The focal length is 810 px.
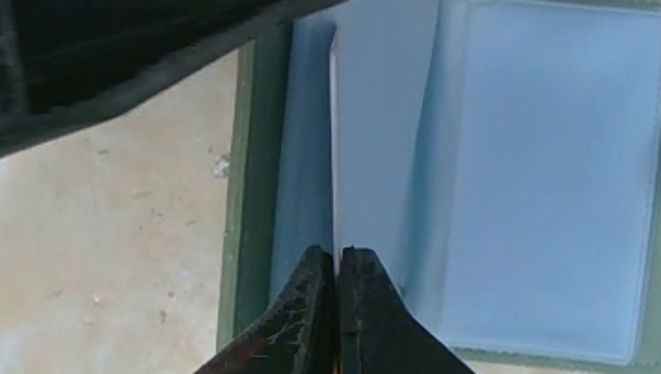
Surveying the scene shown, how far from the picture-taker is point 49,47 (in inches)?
3.51

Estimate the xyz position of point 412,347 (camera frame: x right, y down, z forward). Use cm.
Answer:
(1.0, 1.9, 9.6)

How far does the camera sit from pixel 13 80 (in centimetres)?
7.8

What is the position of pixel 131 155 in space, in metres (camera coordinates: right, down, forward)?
(-0.056, -0.009, 0.232)

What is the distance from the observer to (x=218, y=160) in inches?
9.04

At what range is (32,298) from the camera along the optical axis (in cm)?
23.7

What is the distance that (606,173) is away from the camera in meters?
0.22

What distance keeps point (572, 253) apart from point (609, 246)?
0.01 metres

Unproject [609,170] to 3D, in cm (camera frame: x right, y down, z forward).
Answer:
(7.8, -0.5, 22.1)

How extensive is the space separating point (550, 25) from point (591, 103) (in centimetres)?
2.5

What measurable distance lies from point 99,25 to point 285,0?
3.3 cm

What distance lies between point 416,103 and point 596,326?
0.265 ft

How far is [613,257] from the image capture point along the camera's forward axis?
0.22m

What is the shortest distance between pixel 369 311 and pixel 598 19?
0.14 m

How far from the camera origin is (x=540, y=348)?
22.6cm

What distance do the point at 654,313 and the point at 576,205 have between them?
0.122ft

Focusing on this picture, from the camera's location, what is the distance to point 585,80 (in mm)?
220

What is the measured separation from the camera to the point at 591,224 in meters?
0.22
